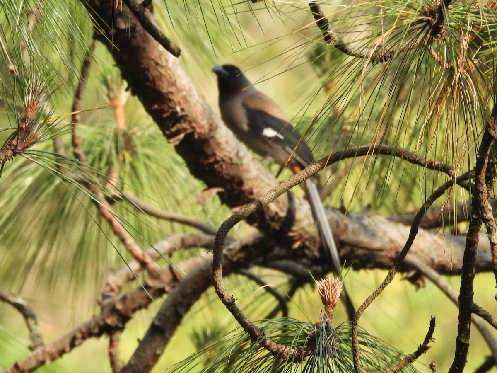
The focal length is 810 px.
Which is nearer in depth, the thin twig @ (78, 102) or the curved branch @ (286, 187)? The curved branch
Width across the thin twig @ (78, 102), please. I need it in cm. 1.2 centimetres
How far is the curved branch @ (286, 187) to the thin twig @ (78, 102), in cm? 46.2 centimetres
